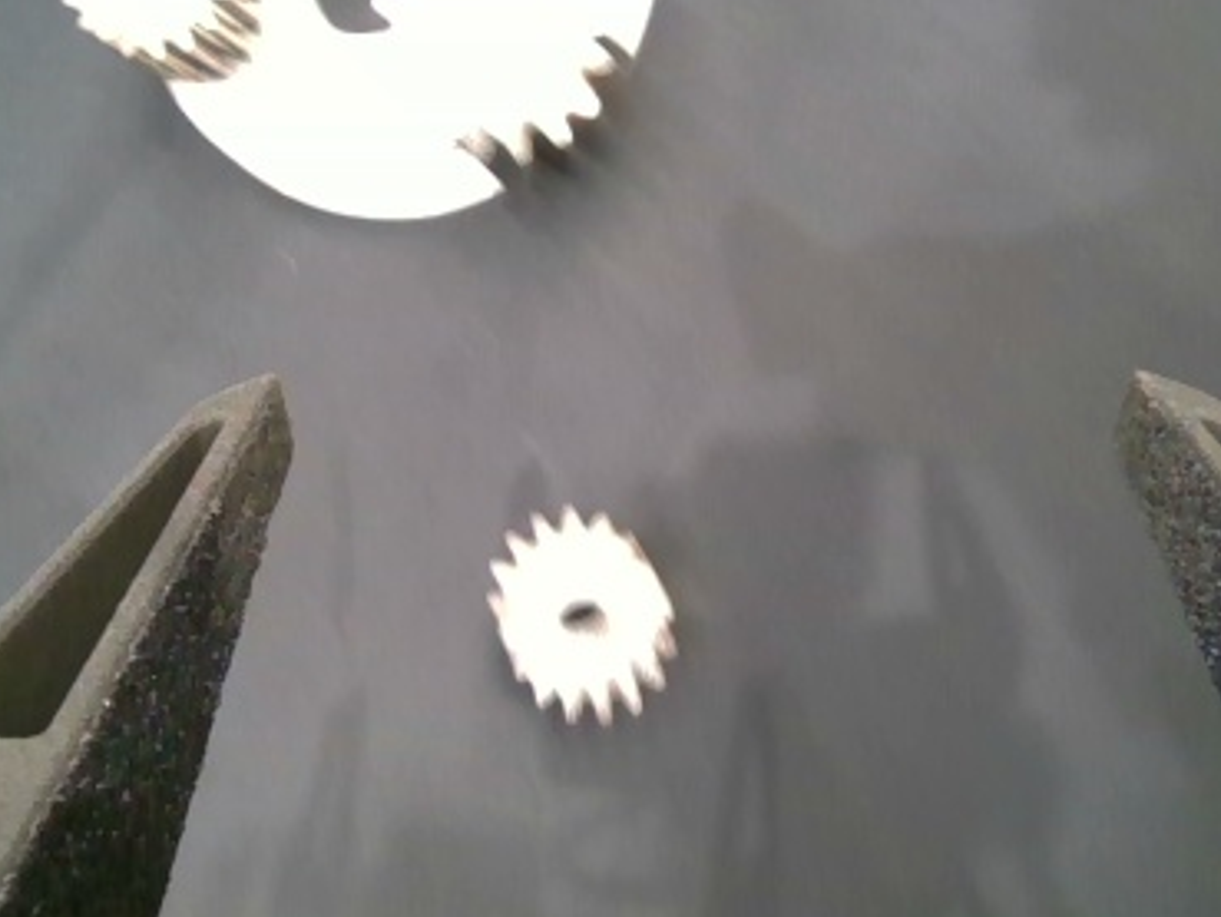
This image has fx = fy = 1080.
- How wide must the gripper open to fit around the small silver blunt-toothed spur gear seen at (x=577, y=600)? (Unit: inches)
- About 1.6 in, judging by the image.
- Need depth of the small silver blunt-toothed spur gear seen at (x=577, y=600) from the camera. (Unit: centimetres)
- The small silver blunt-toothed spur gear seen at (x=577, y=600) sits about 25.2 cm away.
